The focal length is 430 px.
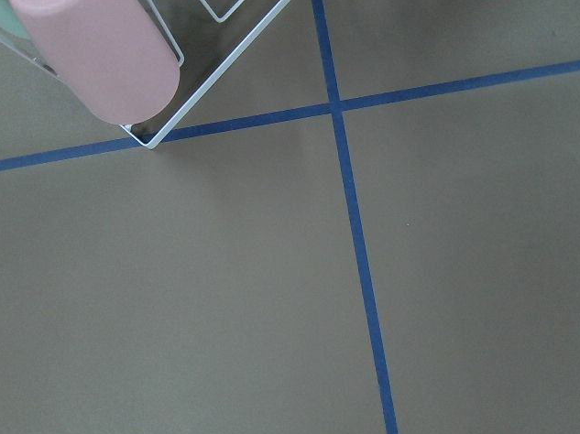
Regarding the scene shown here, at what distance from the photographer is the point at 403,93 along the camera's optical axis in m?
0.38

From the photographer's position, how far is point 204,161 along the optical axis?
0.38 meters

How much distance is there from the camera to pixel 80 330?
380 millimetres

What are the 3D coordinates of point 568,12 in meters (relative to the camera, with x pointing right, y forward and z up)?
(0.252, 0.383, 0.185)

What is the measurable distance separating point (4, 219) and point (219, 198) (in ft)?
0.64

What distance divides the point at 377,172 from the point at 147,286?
0.23 m

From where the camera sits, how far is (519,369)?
373 millimetres

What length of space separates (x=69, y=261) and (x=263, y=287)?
0.18 m

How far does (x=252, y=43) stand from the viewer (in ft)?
1.27

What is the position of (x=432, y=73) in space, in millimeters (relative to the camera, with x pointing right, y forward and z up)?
(128, 383, 129)

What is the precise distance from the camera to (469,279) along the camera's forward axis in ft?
1.24

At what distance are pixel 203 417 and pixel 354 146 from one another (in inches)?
10.89

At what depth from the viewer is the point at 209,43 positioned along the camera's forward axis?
38.6cm

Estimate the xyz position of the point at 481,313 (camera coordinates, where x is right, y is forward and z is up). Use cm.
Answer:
(16.9, 37.6, -8.6)

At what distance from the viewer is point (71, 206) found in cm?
38.4

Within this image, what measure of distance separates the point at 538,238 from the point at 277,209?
0.765 ft

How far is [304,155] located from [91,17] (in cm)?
19.9

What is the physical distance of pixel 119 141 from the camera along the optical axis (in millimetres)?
386
